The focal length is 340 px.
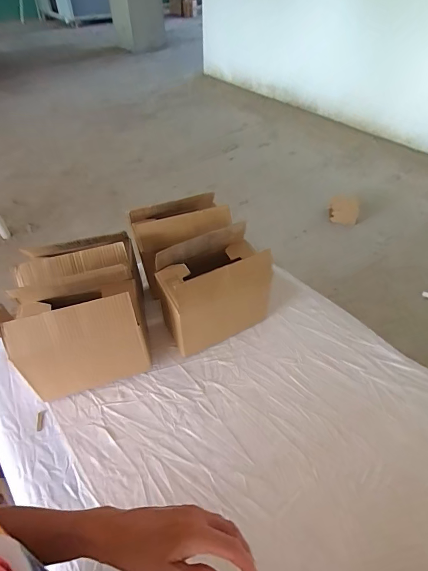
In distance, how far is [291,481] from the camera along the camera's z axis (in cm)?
60.8

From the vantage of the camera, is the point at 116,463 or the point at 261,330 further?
the point at 261,330

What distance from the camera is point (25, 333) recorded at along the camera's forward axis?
1.996 ft

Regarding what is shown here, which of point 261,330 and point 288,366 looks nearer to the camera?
point 288,366

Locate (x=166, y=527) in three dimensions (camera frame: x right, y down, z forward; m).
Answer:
(-0.043, 0.214, 0.303)

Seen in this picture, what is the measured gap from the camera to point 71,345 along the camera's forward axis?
26.04 inches

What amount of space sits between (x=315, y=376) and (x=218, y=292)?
0.935 feet

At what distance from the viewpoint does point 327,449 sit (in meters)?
0.642

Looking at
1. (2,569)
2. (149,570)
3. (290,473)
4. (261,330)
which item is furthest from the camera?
(261,330)

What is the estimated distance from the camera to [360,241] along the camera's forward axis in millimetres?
2157

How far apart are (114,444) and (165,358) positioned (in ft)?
0.681

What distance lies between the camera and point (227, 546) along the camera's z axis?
1.003ft

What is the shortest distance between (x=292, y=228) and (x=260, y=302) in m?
1.599

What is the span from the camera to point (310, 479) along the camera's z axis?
0.610 meters

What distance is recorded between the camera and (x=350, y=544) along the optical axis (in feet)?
1.791

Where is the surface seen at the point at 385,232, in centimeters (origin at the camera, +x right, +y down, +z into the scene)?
(113.0, -35.0, 224.7)

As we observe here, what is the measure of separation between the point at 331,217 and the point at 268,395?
1.865 m

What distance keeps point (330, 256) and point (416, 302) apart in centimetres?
52.0

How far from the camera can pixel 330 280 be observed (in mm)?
1897

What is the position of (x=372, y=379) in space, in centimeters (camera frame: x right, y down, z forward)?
(34.1, 20.2, 73.5)

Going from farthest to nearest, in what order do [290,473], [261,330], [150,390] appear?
[261,330] > [150,390] > [290,473]

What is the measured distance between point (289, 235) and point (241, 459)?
1.729 m
